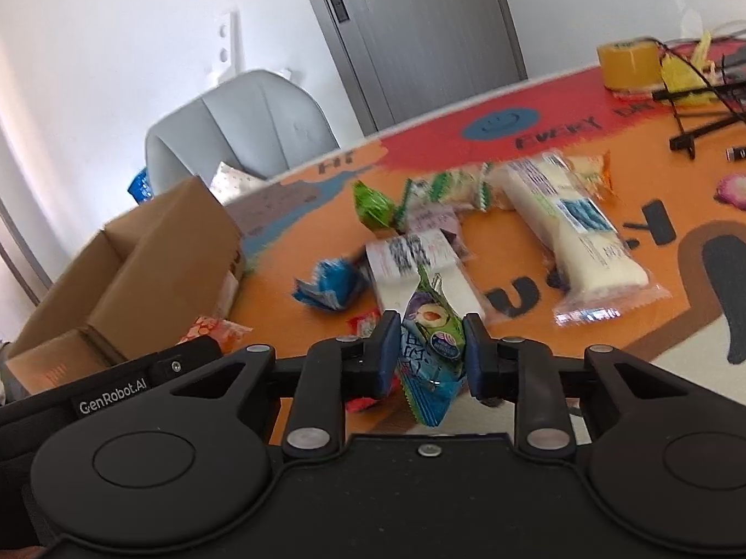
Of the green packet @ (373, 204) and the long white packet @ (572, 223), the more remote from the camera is the green packet.
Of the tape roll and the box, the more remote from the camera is the tape roll.
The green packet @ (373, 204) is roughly 2.9 centimeters across.
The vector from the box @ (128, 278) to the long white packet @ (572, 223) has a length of 27.9 centimeters.
